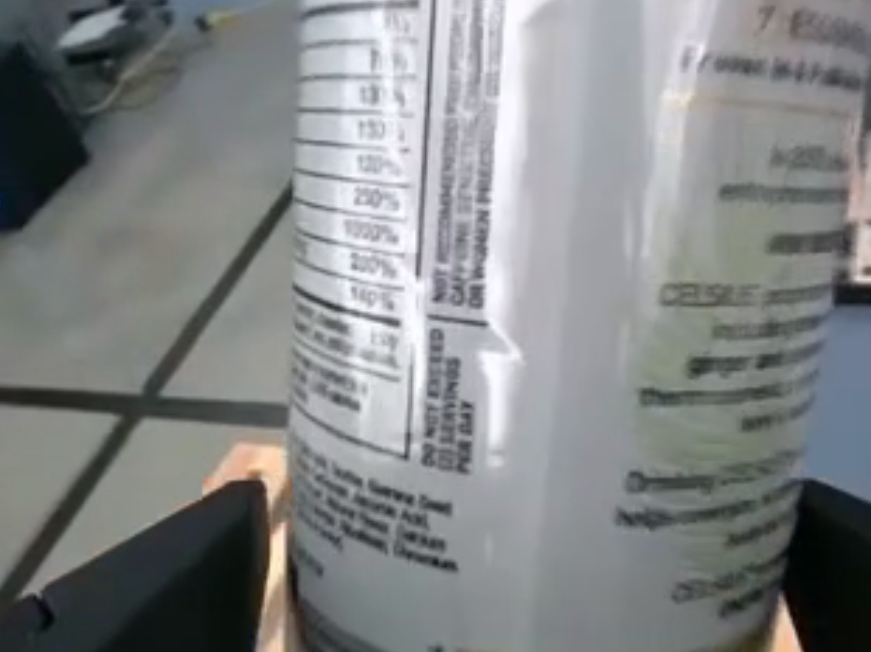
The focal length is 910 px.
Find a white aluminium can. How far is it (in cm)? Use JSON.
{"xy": [591, 7], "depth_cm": 6.9}
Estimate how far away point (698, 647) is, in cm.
8.3
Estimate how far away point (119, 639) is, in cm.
6.8
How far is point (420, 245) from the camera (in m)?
0.077
